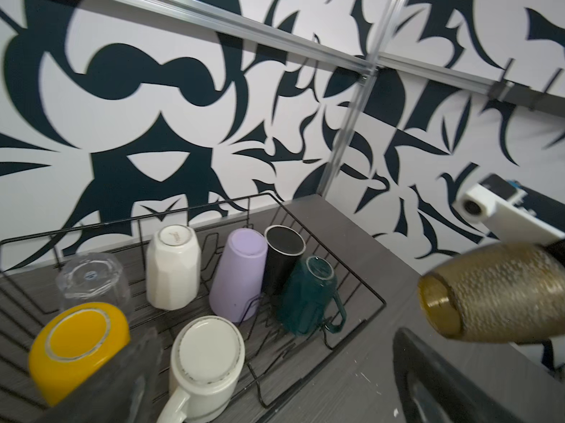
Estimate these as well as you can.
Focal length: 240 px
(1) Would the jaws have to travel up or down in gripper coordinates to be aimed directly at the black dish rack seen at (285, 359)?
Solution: Down.
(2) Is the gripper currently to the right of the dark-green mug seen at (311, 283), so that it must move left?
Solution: No.
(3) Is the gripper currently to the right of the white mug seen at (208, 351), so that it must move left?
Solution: Yes.
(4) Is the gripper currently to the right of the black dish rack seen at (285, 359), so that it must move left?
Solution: No.
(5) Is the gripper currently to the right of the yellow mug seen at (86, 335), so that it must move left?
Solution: Yes.
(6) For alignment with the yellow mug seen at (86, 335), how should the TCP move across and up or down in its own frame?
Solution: Left 18.0 cm, then down 12.2 cm.
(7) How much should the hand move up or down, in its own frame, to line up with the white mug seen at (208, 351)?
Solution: Down 16.9 cm.
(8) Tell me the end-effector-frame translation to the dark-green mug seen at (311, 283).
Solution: Right 6.1 cm, then down 17.1 cm, then forward 21.2 cm.
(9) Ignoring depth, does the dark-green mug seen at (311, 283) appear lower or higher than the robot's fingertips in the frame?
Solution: Higher.
